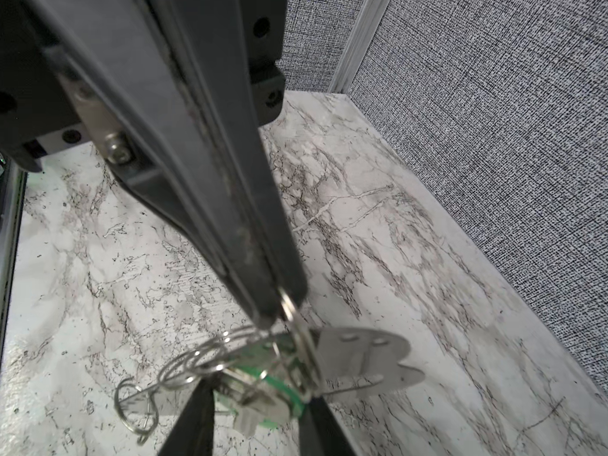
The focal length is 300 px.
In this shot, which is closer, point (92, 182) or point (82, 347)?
point (82, 347)

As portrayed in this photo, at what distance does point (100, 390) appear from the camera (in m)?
0.25

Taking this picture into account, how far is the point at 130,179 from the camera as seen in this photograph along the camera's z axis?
0.08 meters

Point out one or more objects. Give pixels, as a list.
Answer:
- thin metal keyring (298, 333)
- green key tag (271, 399)
- flat silver key (359, 349)

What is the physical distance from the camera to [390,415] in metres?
0.34

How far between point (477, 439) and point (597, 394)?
0.23 m

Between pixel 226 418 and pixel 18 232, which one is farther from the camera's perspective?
pixel 18 232

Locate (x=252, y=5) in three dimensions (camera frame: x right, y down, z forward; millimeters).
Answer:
(-17, -67, 93)

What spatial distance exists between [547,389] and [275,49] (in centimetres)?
54.2

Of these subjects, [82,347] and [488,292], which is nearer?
[82,347]

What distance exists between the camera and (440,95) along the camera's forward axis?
2.206 feet

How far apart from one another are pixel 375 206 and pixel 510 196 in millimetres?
236

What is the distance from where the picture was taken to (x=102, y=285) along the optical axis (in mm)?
300

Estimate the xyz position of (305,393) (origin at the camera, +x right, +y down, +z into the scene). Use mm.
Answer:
(0, 43, 83)

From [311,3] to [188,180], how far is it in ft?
2.65

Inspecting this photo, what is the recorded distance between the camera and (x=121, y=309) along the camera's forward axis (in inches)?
11.57

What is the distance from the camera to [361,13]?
76.9cm

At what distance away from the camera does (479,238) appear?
63.6 cm
